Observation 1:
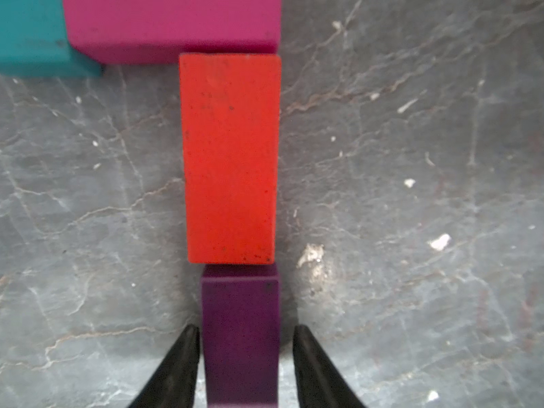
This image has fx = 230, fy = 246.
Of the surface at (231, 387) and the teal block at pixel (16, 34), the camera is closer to the teal block at pixel (16, 34).
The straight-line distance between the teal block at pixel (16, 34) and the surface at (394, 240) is 13.9 cm.
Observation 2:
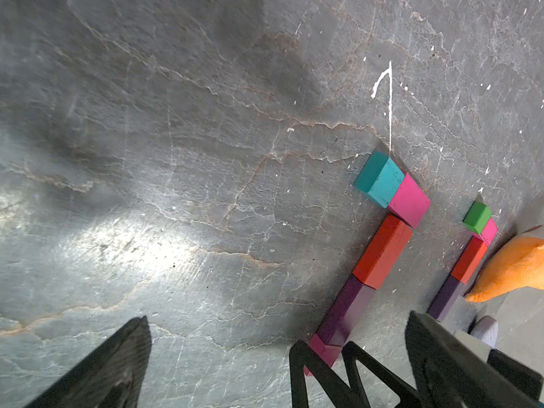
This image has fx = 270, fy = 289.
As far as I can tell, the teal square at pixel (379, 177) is 18.7 cm from the camera.
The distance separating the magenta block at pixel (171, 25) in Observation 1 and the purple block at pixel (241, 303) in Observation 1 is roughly 8.0 cm.
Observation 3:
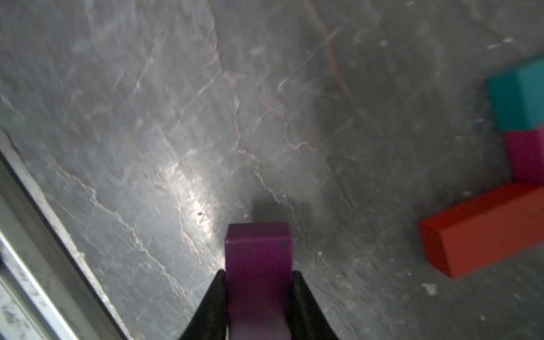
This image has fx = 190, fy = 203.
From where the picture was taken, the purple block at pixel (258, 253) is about 7.8 cm away.
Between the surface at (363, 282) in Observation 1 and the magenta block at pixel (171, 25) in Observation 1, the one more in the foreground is the magenta block at pixel (171, 25) in Observation 1.
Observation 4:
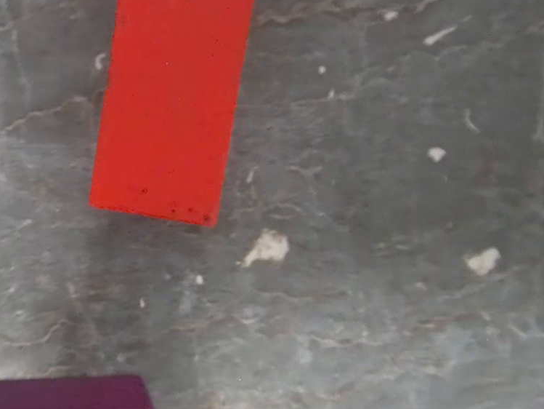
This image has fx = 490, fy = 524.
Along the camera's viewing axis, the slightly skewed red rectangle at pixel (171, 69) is 11.1 cm out.
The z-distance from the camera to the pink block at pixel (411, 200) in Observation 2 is 22.0 cm.
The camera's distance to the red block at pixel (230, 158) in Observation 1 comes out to 6.9 cm.
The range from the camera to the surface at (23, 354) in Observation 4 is 11.6 cm.
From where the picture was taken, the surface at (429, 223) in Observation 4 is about 14.5 cm away.
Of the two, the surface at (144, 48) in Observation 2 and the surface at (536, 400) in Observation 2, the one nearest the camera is the surface at (144, 48) in Observation 2.
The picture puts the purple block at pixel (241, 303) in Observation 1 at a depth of 7.6 cm.
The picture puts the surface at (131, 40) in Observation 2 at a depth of 10.0 cm.
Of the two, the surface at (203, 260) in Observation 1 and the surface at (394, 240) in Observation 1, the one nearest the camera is the surface at (203, 260) in Observation 1.
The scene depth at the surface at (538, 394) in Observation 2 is 20.0 cm.
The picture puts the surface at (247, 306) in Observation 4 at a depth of 13.2 cm.
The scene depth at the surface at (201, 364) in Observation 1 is 10.0 cm.
